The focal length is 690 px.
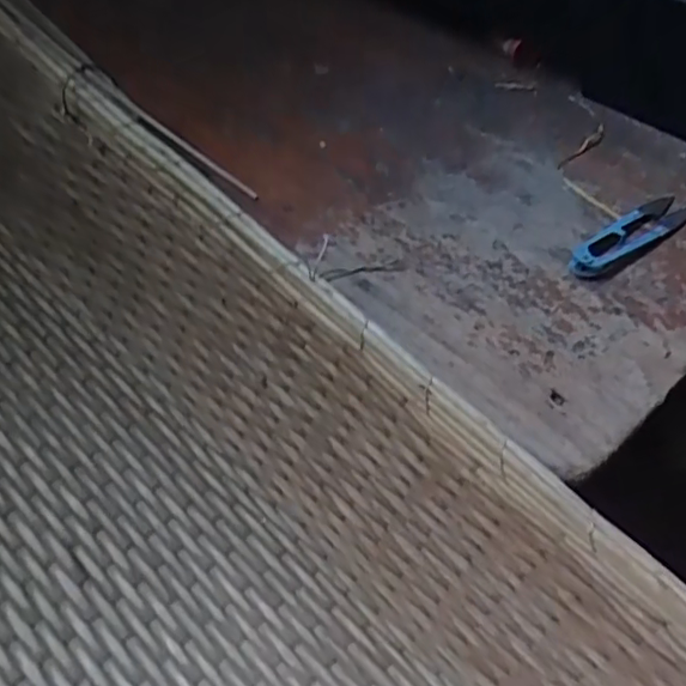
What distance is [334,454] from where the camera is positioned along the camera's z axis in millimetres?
379

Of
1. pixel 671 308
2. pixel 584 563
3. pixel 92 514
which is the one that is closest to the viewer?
pixel 584 563

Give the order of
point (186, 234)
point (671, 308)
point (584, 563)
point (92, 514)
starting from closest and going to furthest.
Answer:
point (584, 563) → point (671, 308) → point (186, 234) → point (92, 514)

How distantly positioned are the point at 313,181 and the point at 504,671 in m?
0.29

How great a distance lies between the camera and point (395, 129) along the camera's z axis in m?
0.45

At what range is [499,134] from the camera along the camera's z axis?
452mm

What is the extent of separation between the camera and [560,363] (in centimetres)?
32.4

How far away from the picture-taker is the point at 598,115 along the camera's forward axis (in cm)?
46.2

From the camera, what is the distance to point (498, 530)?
1.016 feet

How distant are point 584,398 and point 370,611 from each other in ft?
0.60

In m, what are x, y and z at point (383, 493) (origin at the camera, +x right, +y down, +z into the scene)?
(0.021, 0.080, 0.361)

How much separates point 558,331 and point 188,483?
256mm

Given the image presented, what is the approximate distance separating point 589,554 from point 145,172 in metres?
0.30

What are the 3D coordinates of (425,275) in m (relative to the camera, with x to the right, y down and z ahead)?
(0.043, -0.035, 0.361)

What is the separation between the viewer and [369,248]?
37.5cm

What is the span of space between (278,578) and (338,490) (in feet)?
0.25

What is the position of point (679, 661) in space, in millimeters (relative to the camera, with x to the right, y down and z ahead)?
(129, 122, 260)

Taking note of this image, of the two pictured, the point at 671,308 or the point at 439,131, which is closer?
the point at 671,308

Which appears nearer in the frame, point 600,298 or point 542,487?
point 542,487

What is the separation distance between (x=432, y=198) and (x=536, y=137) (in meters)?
0.10

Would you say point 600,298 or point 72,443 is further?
point 72,443

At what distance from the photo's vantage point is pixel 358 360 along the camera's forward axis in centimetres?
33.5

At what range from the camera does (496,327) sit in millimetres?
336
